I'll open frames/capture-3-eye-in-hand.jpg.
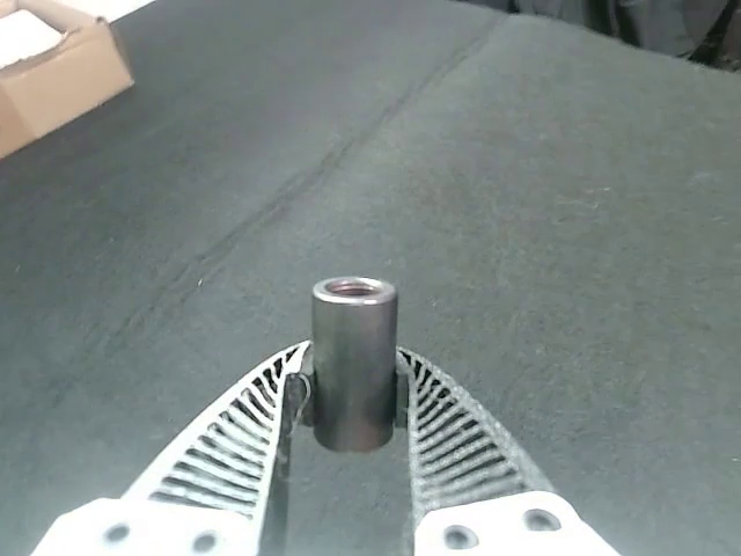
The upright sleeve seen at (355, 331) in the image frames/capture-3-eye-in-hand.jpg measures 0.019 m across.
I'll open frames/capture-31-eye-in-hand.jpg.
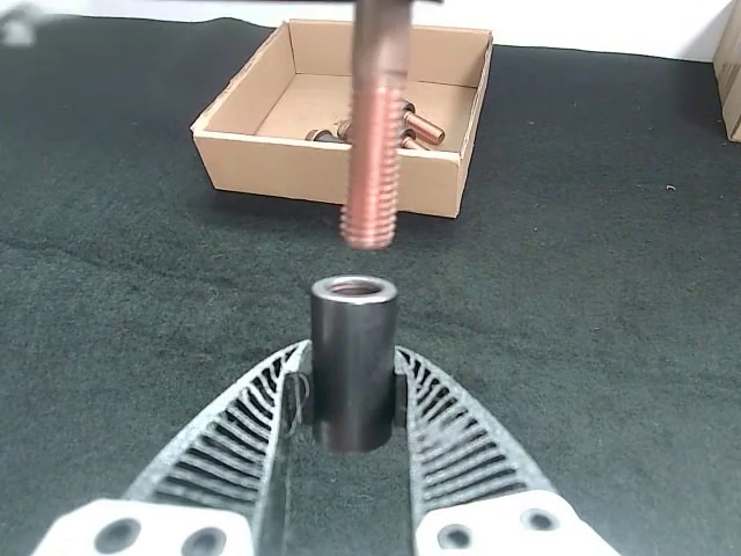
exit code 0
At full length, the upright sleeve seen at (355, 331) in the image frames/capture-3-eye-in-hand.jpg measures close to 0.040 m.
